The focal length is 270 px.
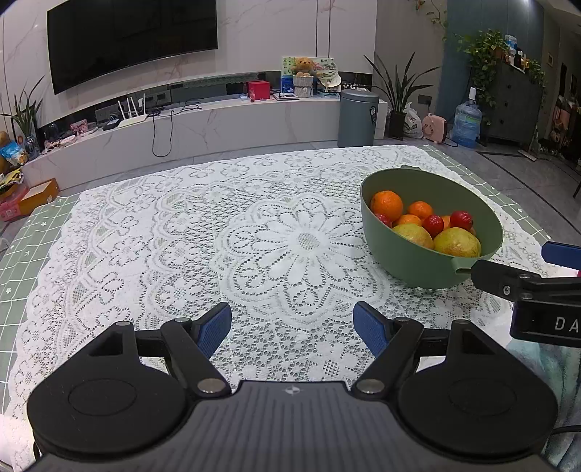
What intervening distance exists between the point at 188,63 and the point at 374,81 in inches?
57.15

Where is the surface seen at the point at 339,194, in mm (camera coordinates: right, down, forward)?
(85, -85, 474)

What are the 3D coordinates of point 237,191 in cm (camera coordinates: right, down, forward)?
(-9.9, -9.3, 48.2)

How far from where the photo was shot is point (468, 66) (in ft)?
6.038

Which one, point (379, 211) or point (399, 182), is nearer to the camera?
point (379, 211)

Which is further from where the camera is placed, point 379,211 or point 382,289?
point 379,211

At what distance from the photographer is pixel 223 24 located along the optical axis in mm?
1332

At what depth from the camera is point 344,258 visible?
34.9 centimetres

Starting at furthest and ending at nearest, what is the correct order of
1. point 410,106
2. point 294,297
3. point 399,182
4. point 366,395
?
point 410,106 > point 399,182 > point 294,297 > point 366,395

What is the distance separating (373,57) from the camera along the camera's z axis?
1.730m

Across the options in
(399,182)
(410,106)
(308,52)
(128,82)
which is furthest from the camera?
(410,106)

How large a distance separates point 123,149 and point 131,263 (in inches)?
61.03

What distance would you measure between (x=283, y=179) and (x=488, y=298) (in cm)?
41.0

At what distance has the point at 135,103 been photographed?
1.464 metres

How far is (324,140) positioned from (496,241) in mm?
1735

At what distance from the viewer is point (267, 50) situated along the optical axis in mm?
1546

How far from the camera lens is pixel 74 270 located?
320 millimetres

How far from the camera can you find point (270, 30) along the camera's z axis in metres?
1.448

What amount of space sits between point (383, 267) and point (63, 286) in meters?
0.451

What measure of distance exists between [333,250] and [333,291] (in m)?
0.072

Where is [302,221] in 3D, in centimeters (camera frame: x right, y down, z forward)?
(1.7, -3.2, 41.0)

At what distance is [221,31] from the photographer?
1.361m

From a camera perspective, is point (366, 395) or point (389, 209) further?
point (389, 209)
